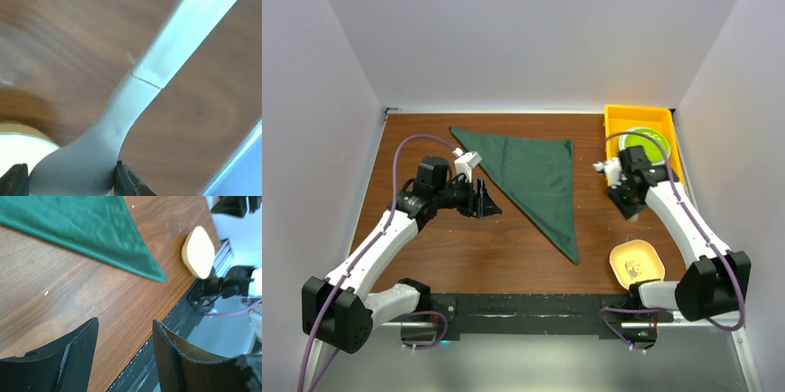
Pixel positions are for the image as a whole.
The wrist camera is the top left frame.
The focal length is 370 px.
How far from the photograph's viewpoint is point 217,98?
12.43 inches

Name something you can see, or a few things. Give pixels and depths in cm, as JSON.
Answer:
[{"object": "spoon", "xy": [142, 70], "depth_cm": 11.9}]

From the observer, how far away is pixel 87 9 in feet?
0.760

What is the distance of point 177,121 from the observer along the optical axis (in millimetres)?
314

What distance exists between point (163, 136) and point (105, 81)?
83 mm

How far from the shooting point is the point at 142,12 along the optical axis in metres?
0.247

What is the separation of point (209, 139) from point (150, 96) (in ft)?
0.747

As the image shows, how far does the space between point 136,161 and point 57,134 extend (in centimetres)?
8.2

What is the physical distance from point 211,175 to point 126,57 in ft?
0.573

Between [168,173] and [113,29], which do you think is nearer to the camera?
[113,29]

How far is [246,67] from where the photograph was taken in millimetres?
308

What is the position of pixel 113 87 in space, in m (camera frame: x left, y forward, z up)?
(0.013, 0.271, 0.007)

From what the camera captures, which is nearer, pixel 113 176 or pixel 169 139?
pixel 113 176

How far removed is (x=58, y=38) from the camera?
0.235 meters

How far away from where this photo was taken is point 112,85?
270 millimetres

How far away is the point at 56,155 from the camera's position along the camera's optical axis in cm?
13.4

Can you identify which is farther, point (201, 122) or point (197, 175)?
point (197, 175)

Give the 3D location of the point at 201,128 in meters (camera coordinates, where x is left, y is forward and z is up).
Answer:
(-0.060, 0.329, -0.026)
